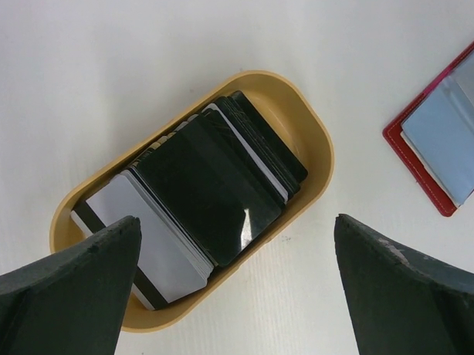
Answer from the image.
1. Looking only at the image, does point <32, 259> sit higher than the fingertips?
No
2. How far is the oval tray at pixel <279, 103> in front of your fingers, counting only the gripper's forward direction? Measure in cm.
12.6 centimeters
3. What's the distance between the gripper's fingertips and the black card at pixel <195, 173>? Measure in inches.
2.9 inches
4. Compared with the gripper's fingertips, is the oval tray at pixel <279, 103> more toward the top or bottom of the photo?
Top
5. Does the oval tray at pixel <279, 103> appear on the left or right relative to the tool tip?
Right
